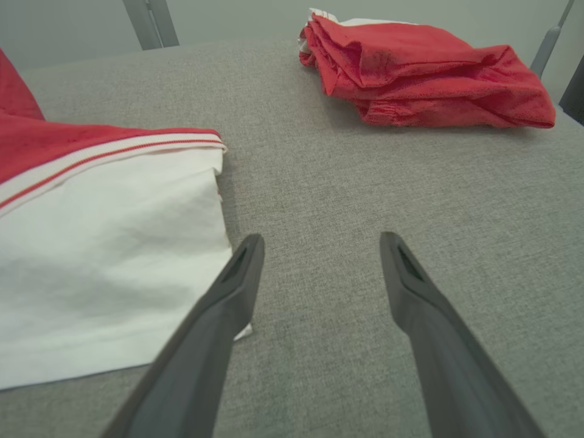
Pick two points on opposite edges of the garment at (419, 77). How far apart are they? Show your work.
Physical span ~ 19.4 cm
Edge pixels: (300, 60), (548, 96)
Apparent span = sqrt((548 - 300)**2 + (96 - 60)**2) = 251 px
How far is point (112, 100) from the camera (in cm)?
24.1
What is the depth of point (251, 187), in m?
0.178
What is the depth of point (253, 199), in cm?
17.2
